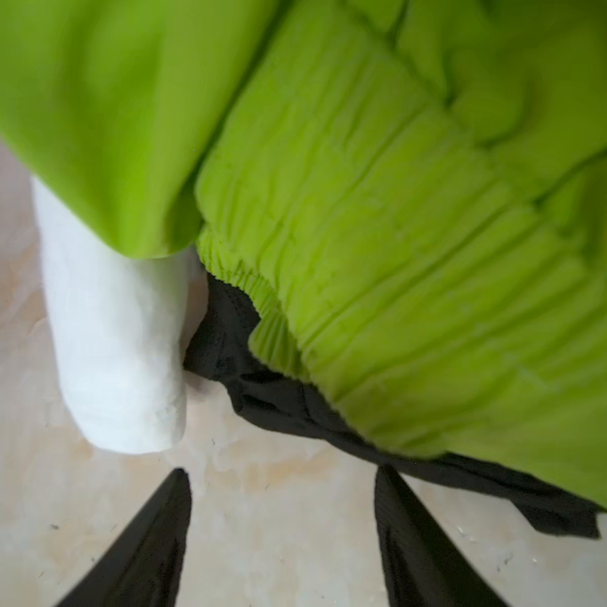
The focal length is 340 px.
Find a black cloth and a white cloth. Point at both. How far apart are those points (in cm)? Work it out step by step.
Black cloth: pixel (267, 405), depth ≈ 16.5 cm
White cloth: pixel (119, 342), depth ≈ 13.2 cm
Gap across the image ≈ 6.5 cm
Depth gap = 16.5 − 13.2 = 3.3 cm
Total distance = √(gap across the image² + depth gap²) = √(6.5² + 3.3²) = 7.3 cm
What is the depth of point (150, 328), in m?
0.13
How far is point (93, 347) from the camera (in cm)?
13.3
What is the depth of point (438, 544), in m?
0.07
